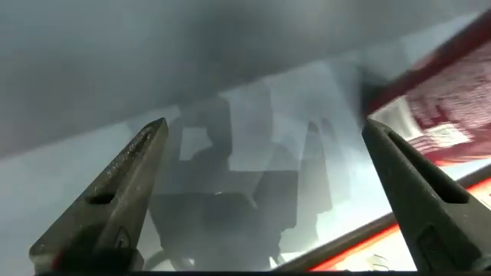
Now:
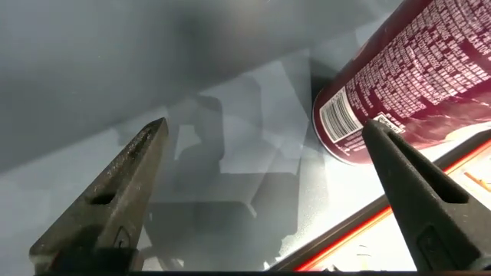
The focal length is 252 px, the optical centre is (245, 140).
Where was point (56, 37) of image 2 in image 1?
[151, 21]
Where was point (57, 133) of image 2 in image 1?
[150, 105]
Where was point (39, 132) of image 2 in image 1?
[135, 103]
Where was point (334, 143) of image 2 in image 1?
hidden
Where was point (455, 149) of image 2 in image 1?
out of view
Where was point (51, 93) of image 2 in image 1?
[145, 70]
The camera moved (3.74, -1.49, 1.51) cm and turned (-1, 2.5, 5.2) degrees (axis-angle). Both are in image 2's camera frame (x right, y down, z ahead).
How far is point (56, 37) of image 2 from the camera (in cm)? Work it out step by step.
In image 1: (151, 21)
Lens distortion: small
Corrected for the turn = (151, 21) rotated by (1, -2.5, -5.2) degrees = (126, 23)
Disparity in x = 126 - 56 = 70 px
Pixels from centre = 126 - 245 = -119 px
Depth = (focal length * move right - pixels from centre * move ahead) / disparity = (252 * 3.74 - (-119) * 1.51) / 70 = (942.48 - (-179.69)) / 70 = 1122.17 / 70 = 16.0 cm
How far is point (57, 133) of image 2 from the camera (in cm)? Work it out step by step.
In image 1: (150, 105)
Lens distortion: small
Corrected for the turn = (150, 105) rotated by (1, -2.5, -5.2) degrees = (134, 109)
Disparity in x = 134 - 57 = 77 px
Pixels from centre = 134 - 245 = -111 px
Depth = (focal length * move right - pixels from centre * move ahead) / disparity = (252 * 3.74 - (-111) * 1.51) / 77 = (942.48 - (-167.61)) / 77 = 1110.09 / 77 = 14.4 cm
